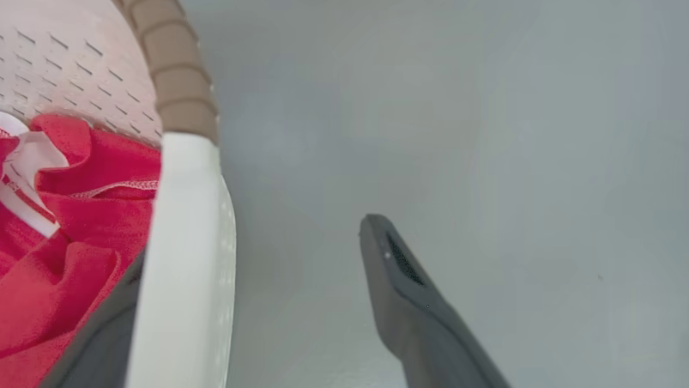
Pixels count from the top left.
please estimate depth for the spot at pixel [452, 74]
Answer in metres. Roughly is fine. 0.18m
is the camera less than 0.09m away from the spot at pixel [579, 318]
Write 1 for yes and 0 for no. 0
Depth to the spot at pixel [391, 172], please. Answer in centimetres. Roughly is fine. 18cm
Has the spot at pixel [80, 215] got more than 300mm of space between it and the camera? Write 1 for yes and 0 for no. 0
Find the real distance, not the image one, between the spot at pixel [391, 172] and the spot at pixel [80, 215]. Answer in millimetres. 123mm
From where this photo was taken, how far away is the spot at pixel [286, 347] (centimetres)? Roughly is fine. 17cm
